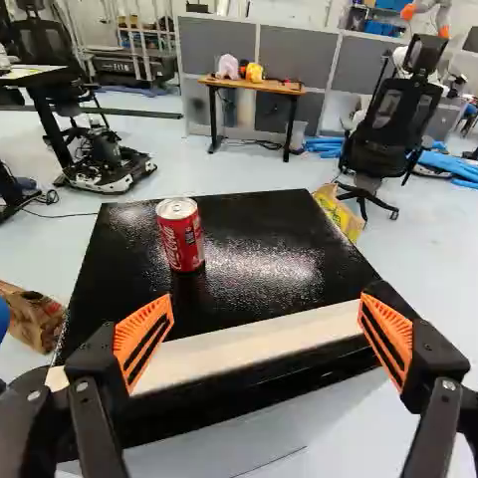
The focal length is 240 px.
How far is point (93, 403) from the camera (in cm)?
9.7
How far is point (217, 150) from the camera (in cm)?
280.4
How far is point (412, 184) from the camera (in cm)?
261.4
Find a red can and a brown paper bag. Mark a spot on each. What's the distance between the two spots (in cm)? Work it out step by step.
Red can: pixel (178, 214), depth ≈ 31.4 cm
Brown paper bag: pixel (37, 316), depth ≈ 88.7 cm
Offset across the image ≈ 80.7 cm
Depth offset = 88.7 - 31.4 = 57.3 cm
Distance = √(offset across the image² + depth offset²) = √(80.7² + 57.3²) = 99.0 cm
